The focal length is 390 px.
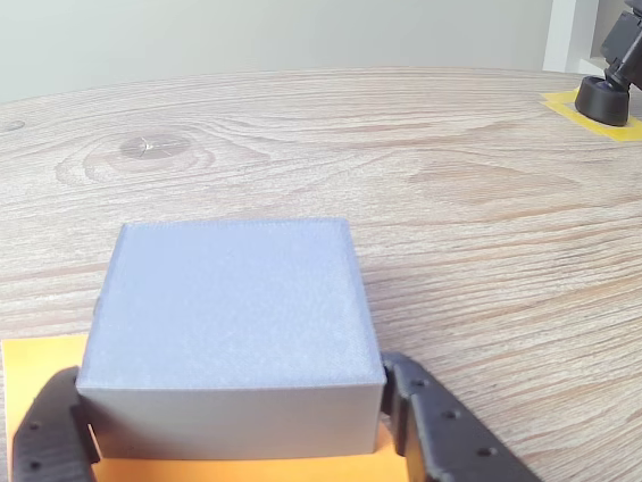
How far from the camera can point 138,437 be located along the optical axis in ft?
0.369

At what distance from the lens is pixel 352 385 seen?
0.342ft

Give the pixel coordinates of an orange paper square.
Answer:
(42,358)

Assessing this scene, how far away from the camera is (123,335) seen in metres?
0.113

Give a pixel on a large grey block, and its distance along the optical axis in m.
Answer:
[231,331], 0.115 m

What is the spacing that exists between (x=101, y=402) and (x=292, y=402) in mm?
50

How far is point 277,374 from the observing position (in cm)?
10.5

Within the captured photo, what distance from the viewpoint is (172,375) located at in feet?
0.342

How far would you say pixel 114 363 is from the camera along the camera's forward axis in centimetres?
10.7

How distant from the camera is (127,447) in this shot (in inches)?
4.53

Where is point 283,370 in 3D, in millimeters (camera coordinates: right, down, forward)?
(-10, 35, 106)

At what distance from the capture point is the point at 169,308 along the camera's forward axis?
0.120 metres

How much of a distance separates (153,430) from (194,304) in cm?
3.6

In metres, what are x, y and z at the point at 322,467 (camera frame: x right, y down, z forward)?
(0.000, 0.068, 0.119)
